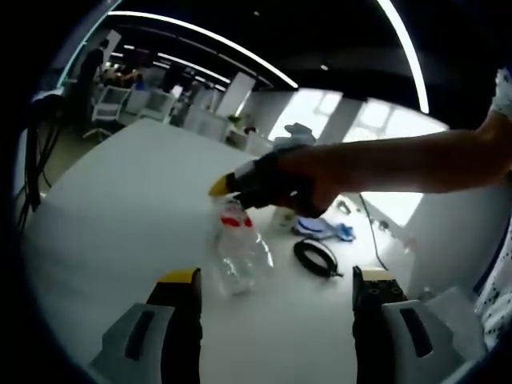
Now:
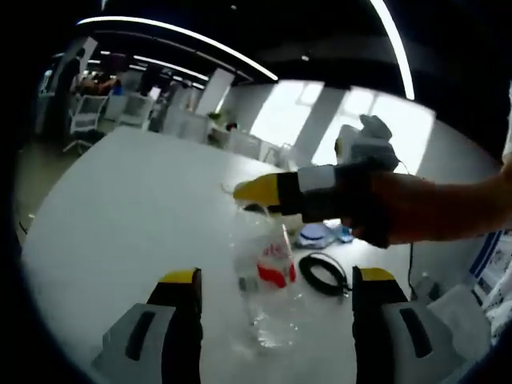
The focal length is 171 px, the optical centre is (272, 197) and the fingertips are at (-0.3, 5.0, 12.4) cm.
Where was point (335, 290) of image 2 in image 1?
[324, 272]
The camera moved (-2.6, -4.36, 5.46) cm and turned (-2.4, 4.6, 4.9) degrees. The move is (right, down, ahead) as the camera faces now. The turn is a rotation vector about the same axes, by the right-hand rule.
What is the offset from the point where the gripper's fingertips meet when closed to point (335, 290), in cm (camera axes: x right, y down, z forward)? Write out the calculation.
In image 1: (324, 272)
Lens distortion: too large to triangulate
Depth by eye ≈ 25.5 cm
Right of the camera ≈ 11.2 cm
Down from the camera ≈ 16.6 cm
From the fingertips = (right, down, depth) − fingertips = (11.2, 16.6, 25.5) − (-0.3, 5.0, 12.4) = (11.5, 11.6, 13.1) cm
Between the fingers? no
